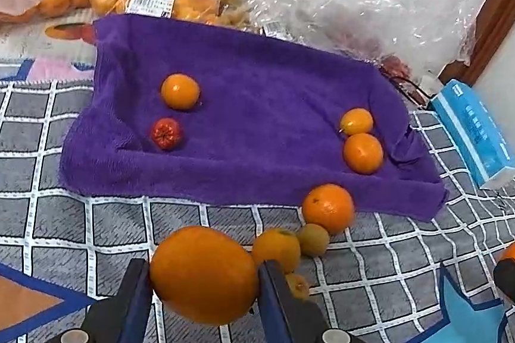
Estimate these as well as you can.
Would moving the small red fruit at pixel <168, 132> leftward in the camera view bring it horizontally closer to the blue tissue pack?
No.
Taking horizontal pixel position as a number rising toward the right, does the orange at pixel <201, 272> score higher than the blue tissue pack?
No.
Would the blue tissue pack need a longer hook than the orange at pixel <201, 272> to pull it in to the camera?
Yes.
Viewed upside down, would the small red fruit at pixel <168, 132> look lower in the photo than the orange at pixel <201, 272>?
Yes.
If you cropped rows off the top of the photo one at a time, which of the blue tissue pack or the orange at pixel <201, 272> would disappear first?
The blue tissue pack.
